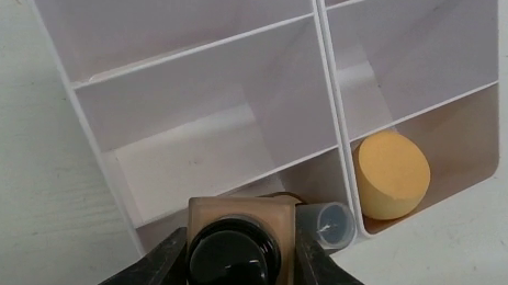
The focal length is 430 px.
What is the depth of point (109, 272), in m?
0.25
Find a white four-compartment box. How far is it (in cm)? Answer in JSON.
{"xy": [232, 55], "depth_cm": 17.3}
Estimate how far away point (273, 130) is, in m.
0.25
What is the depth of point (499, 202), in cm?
31.7
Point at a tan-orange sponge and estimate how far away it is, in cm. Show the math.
Pixel: (393, 171)
Endpoints: (385, 130), (400, 217)
Size in pixels = sqrt((400 - 385)^2 + (217 - 130)^2) = 88 px
Actual size: about 4.3 cm
Depth = focal length * actual size / size in pixels = 430 * 4.3 / 88 = 21.0 cm
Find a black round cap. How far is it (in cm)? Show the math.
Pixel: (235, 255)
Endpoints: (189, 261), (278, 269)
Size in pixels = sqrt((278 - 189)^2 + (269 - 261)^2) = 89 px
Actual size: about 2.5 cm
Depth = focal length * actual size / size in pixels = 430 * 2.5 / 89 = 12.1 cm
